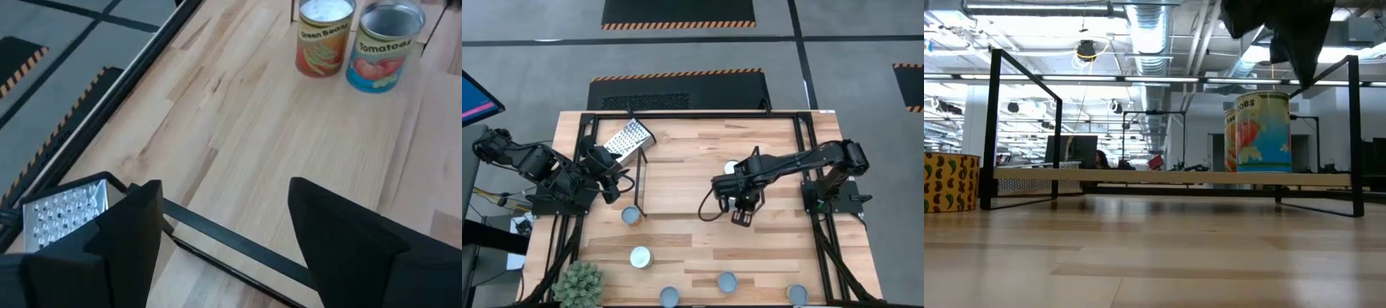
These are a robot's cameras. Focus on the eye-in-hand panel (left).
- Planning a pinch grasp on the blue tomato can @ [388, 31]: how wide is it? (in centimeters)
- 6.3 centimeters
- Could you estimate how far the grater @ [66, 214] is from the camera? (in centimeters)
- 39.3 centimeters
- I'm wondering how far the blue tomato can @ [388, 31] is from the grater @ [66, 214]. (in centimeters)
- 44.0 centimeters
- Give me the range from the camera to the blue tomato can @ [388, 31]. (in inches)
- 14.1 inches
